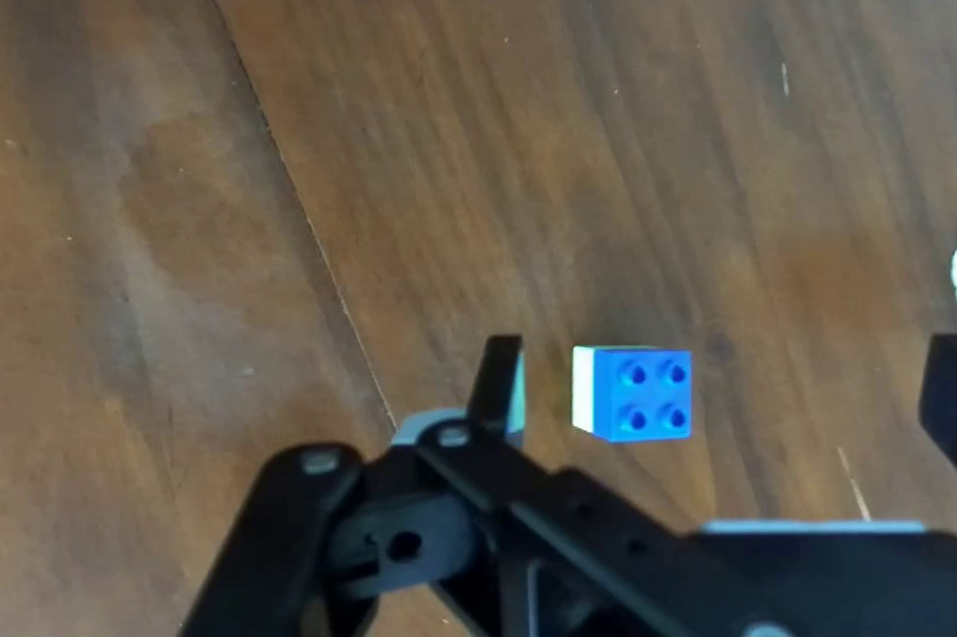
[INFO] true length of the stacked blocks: 47mm.
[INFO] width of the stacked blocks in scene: 34mm.
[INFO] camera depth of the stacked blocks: 263mm.
